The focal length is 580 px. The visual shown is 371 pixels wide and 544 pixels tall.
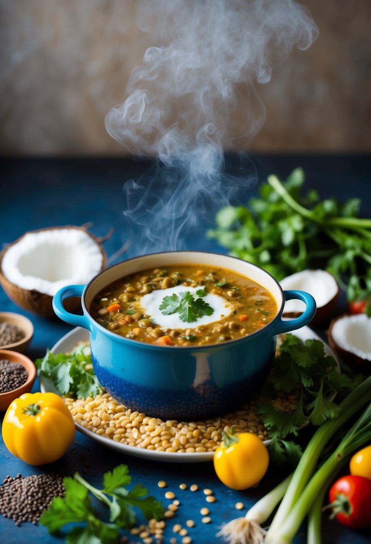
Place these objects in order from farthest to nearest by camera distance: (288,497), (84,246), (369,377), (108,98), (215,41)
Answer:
1. (108,98)
2. (215,41)
3. (84,246)
4. (369,377)
5. (288,497)

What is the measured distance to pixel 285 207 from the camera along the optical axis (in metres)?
3.68

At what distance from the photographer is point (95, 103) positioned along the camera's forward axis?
4.99 m

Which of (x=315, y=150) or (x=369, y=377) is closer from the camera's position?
(x=369, y=377)

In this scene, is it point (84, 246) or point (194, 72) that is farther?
point (194, 72)

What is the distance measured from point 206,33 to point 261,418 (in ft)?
10.5

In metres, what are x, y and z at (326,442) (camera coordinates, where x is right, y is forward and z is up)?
(0.50, 2.02, -0.60)

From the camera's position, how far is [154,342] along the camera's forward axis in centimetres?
205

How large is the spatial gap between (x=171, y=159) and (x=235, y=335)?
2796mm

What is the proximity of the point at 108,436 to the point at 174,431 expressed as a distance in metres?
0.24

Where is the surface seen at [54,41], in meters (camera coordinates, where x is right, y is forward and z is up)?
(-1.08, 4.74, 1.90)

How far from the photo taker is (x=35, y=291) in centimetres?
286

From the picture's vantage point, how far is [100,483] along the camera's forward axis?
77.4 inches

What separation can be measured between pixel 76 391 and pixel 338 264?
1.75 meters

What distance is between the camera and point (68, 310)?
2.96 m

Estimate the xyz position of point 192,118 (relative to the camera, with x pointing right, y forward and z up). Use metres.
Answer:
(0.06, 5.23, 1.40)

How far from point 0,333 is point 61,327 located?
0.37 m

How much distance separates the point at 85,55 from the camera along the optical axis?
4789 millimetres

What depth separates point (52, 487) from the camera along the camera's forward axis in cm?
189

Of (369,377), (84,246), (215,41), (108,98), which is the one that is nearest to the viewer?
(369,377)

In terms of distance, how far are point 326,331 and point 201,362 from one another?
119 centimetres

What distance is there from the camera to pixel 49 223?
157 inches
